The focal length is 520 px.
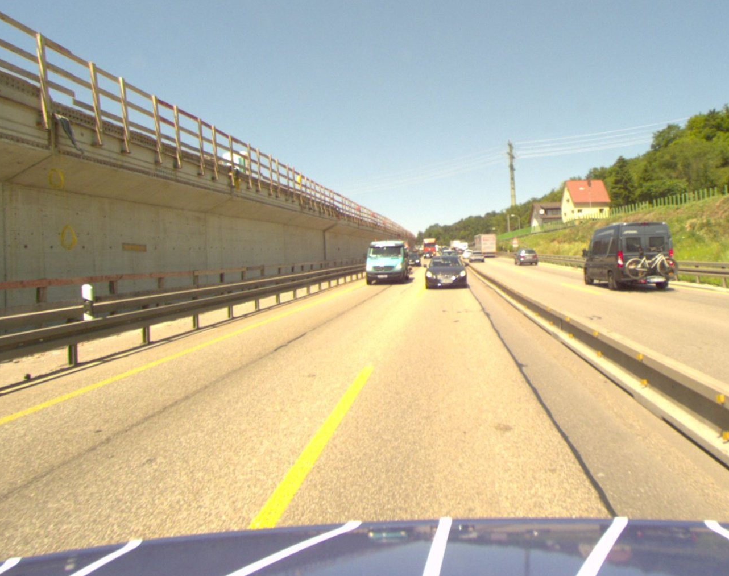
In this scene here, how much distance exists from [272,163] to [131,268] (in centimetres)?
1057

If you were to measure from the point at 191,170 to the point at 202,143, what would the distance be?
117 cm

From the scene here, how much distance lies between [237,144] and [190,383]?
644 inches

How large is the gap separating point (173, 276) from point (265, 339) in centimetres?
622

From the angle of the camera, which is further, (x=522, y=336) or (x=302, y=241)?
(x=302, y=241)

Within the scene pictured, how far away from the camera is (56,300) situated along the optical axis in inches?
557

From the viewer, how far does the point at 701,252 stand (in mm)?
33458

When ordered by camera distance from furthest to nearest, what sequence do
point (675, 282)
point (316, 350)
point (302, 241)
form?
point (302, 241)
point (675, 282)
point (316, 350)

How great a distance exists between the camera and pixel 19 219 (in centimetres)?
1310

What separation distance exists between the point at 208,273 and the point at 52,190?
6.49 meters

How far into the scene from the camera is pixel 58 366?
9693mm

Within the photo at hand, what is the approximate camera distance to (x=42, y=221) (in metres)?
13.8

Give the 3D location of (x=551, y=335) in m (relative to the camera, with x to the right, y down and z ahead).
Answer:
(3.42, 0.87, 8.95)

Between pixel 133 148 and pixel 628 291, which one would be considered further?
pixel 628 291

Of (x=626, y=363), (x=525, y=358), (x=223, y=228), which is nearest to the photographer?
(x=626, y=363)

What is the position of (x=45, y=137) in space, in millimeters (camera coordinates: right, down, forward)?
(-6701, -3278, 12276)

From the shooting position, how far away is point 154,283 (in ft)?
60.2

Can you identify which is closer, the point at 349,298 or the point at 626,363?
the point at 626,363

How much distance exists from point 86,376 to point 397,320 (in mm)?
6718

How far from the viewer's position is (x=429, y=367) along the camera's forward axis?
7587 mm

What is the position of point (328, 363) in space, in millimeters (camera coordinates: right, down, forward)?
(-479, 1178, 8410)

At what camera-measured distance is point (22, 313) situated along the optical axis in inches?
519

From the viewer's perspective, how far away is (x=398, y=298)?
19.2 meters
